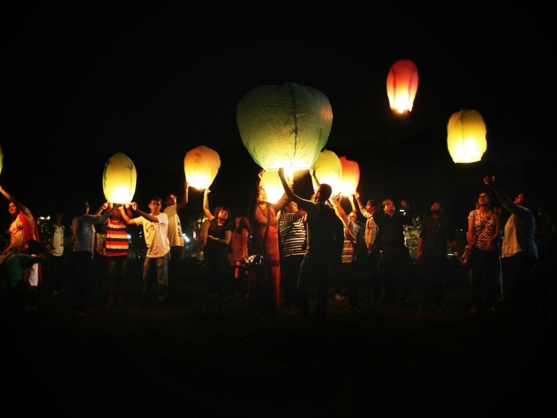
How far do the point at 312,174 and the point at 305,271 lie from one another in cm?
207

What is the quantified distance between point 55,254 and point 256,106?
684 centimetres

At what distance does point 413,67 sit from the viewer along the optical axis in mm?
8049

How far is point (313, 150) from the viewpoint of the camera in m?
6.27

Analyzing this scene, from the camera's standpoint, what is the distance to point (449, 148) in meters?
7.47

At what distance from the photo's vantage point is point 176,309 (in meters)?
7.83

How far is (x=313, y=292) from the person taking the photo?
10.4 meters

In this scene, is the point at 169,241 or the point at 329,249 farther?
the point at 169,241

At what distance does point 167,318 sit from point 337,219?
9.95 ft

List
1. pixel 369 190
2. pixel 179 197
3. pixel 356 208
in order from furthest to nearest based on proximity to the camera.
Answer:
pixel 179 197
pixel 369 190
pixel 356 208

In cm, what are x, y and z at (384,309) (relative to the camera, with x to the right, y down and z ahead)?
(187, 178, 804)

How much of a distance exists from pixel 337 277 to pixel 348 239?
2.59 ft

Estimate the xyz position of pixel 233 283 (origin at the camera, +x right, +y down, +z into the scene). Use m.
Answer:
(-1.28, 2.13, 13.02)

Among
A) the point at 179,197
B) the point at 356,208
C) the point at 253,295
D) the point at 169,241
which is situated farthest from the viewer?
the point at 179,197

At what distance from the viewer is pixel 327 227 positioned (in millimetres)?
6083

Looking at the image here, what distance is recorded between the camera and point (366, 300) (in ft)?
30.2

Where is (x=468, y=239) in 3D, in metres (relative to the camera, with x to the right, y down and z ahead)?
(3.33, 0.54, 7.99)

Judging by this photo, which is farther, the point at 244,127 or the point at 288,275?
the point at 288,275

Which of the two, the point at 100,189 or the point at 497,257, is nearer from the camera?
the point at 497,257

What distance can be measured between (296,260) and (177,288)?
5191 millimetres

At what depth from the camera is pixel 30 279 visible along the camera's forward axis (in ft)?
24.8

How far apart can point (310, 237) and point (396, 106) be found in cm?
352

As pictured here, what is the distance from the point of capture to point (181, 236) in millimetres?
9131
